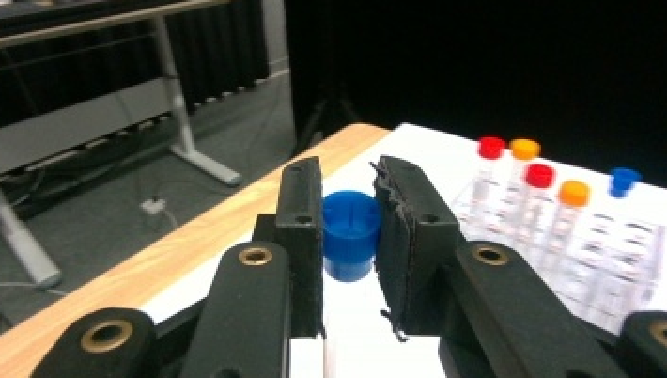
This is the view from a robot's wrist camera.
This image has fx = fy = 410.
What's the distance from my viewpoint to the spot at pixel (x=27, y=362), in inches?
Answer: about 13.5 inches
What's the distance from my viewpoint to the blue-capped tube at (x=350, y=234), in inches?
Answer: about 3.6 inches
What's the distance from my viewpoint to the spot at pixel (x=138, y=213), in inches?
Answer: about 59.3 inches
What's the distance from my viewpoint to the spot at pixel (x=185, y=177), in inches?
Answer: about 67.2 inches
